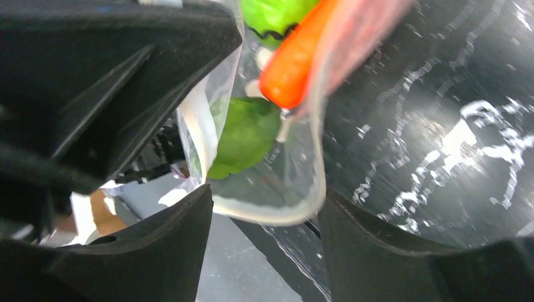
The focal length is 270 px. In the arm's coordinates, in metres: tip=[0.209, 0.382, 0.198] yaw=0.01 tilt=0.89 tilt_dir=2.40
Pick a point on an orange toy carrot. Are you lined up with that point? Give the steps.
Orange toy carrot: pixel (284, 75)
Where the gripper would land if lowered vertically: (381, 131)
Offset right in the picture ≈ -0.043 m
Offset up in the picture ≈ 0.057 m
Picture right, in the arm's axes = (cos(yaw), sin(yaw)) = (cos(0.01), sin(0.01)) = (1.000, 0.010)
Picture up, in the arm's axes = (-sin(yaw), cos(yaw)) = (-0.010, 1.000)
Move = offset right × picture right + offset up × picture up = -0.043 × (1.000, 0.010) + 0.057 × (-0.010, 1.000) = (-0.044, 0.057) m
New position = tip + move = (0.209, 0.382) + (-0.044, 0.057) = (0.165, 0.439) m
Length of the move = √((-0.044)² + 0.057²) = 0.072 m
Lined up (within 0.02 m)? 0.072 ≥ 0.02, so no
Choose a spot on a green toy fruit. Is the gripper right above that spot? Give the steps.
Green toy fruit: pixel (273, 17)
Where the gripper would land if lowered vertically: (381, 131)
Offset right in the picture ≈ -0.071 m
Offset up in the picture ≈ 0.104 m
Picture right, in the arm's axes = (cos(yaw), sin(yaw)) = (cos(0.01), sin(0.01)) = (1.000, 0.010)
Picture up, in the arm's axes = (-sin(yaw), cos(yaw)) = (-0.010, 1.000)
Move = offset right × picture right + offset up × picture up = -0.071 × (1.000, 0.010) + 0.104 × (-0.010, 1.000) = (-0.072, 0.103) m
New position = tip + move = (0.209, 0.382) + (-0.072, 0.103) = (0.137, 0.485) m
Length of the move = √((-0.072)² + 0.103²) = 0.126 m
Lined up (within 0.02 m)? 0.126 ≥ 0.02, so no
